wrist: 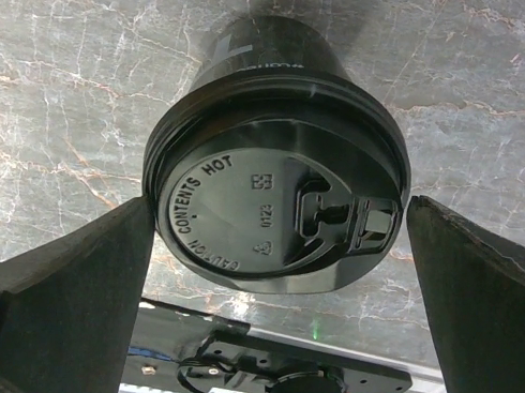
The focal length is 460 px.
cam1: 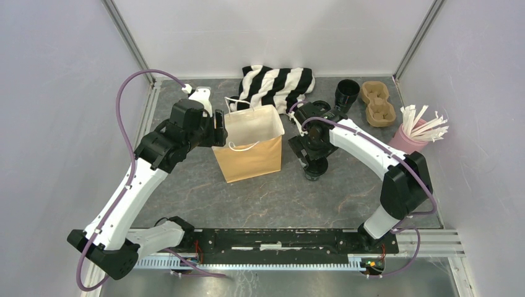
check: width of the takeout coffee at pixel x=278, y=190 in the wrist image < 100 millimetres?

yes

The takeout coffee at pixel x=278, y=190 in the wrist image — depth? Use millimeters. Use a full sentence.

The takeout coffee at pixel x=278, y=190 in the wrist image sits 131 millimetres from the camera.

